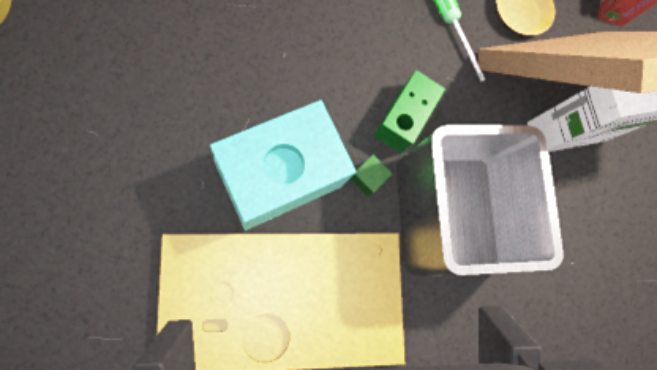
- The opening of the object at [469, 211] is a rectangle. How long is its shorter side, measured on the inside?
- About 9 cm.
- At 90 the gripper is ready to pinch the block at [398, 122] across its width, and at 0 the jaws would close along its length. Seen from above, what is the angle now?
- About 56 degrees.
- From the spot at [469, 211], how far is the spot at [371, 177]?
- About 11 cm.
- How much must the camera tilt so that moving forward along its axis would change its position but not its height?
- About 76 degrees.
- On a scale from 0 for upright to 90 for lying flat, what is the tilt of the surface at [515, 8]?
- About 90 degrees.
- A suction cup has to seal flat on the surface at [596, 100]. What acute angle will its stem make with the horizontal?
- About 0 degrees.
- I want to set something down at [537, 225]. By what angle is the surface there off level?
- About 90 degrees.
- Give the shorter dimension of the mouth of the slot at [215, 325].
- About 1 cm.
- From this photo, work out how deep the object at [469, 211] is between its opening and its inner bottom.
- About 10 cm.
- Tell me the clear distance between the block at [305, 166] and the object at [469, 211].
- About 6 cm.
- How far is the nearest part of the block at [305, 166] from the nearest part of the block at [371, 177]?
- About 1 cm.
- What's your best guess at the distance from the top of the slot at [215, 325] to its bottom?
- About 1 cm.
